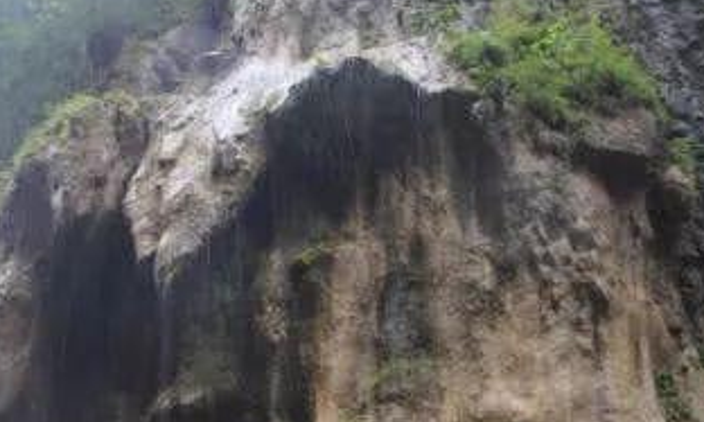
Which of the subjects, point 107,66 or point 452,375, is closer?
point 452,375

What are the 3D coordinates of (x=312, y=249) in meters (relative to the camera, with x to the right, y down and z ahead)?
(-0.42, 0.40, 12.39)

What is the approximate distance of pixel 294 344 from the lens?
39.1 feet

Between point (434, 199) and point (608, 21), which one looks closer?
point (434, 199)

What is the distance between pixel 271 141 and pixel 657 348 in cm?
459

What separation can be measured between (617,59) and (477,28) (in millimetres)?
2963

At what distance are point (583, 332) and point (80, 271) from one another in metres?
5.95

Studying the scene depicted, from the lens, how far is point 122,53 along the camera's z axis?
18.8 meters

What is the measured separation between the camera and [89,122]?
14717 mm

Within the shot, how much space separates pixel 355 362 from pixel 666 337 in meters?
3.38

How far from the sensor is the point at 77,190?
45.8 ft

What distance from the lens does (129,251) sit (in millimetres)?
13939

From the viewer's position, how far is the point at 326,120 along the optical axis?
12.9 m

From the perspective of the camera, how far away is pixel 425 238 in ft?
40.5

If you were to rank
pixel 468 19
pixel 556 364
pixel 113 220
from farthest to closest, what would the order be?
pixel 468 19 → pixel 113 220 → pixel 556 364

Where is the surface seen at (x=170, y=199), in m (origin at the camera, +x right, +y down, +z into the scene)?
(-2.05, -0.13, 13.26)

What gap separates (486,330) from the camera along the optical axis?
1158 cm

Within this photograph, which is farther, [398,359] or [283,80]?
[283,80]

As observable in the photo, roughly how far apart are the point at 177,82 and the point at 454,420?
8.43 metres

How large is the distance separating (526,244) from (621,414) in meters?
2.03

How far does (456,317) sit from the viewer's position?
11.7 m

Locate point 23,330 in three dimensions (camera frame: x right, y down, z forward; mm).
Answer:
(-3912, 1416, 13754)

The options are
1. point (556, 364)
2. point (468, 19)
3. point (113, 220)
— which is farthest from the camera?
point (468, 19)
